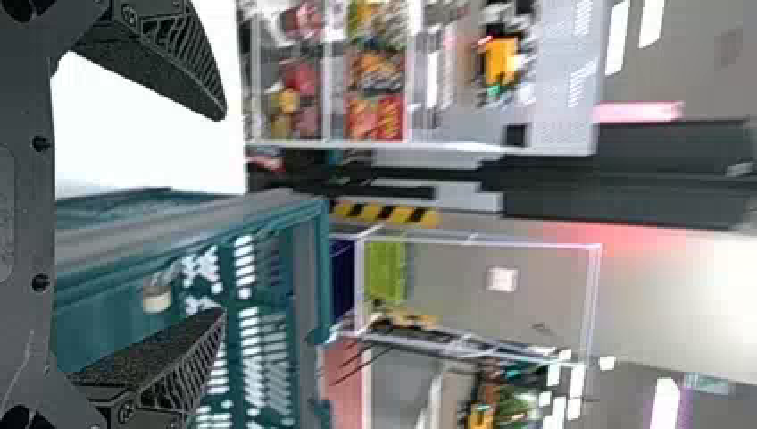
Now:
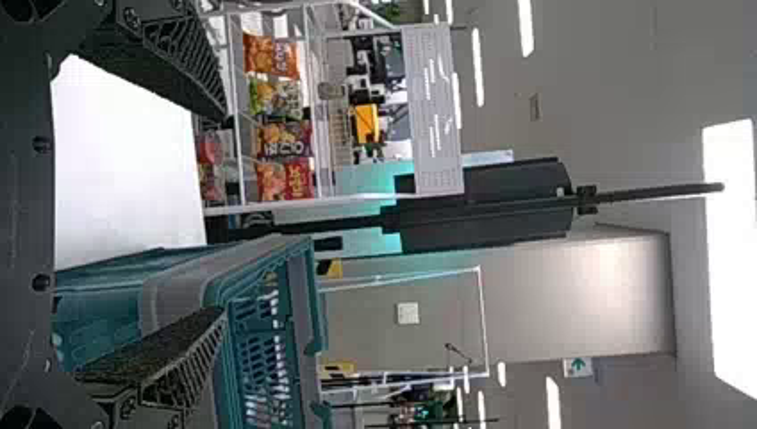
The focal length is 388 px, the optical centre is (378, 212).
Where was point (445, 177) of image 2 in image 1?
[569, 134]
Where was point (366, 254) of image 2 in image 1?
[465, 209]
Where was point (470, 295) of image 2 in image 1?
[580, 275]
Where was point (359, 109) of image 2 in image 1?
[493, 45]
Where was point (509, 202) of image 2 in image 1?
[654, 175]
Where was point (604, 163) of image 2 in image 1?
out of view
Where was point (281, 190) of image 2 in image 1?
[370, 129]
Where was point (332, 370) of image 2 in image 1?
[412, 320]
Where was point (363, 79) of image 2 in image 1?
[505, 9]
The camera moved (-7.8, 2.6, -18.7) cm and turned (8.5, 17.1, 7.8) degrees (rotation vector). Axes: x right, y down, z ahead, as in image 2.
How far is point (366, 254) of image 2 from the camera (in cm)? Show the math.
In image 1: (465, 209)
Lens distortion: small
Corrected for the turn = (465, 209) rotated by (-8.5, -17.1, -7.8) degrees = (351, 263)
Parallax in x = 351 - 366 = -15 px
Pixels from centre = 351 - 378 = -27 px
Depth = (focal length * move right - pixels from centre * move ahead) / parallax = (388 * (-7.8) - (-27) * (-18.7)) / (-15) = (-3026.4 - 504.9) / (-15) = -3531.3 / (-15) = 235.4 cm
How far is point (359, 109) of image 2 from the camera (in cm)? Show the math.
In image 1: (493, 45)
Lens distortion: small
Corrected for the turn = (493, 45) rotated by (-8.5, -17.1, -7.8) degrees = (354, 109)
Parallax in x = 354 - 359 = -5 px, too small to triangulate
Depth by eye ~ 787.3 cm
